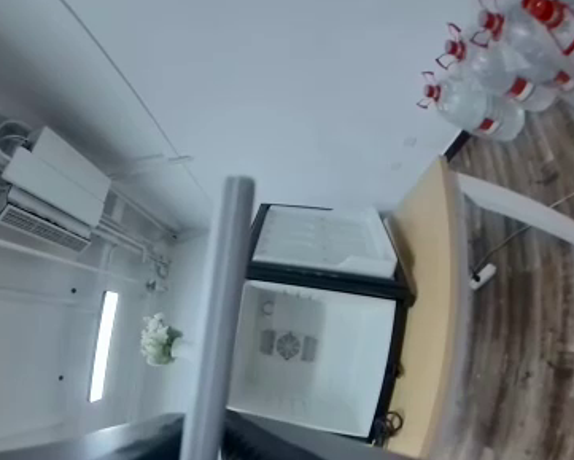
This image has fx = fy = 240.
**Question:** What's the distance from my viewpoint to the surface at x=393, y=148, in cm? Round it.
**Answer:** 182

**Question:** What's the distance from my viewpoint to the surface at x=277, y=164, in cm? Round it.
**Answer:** 215

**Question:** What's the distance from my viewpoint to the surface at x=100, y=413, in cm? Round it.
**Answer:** 183

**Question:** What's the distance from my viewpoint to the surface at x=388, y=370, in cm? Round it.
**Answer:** 59

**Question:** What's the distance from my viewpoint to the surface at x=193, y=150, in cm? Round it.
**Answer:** 200

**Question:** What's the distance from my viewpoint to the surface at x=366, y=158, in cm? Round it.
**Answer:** 196

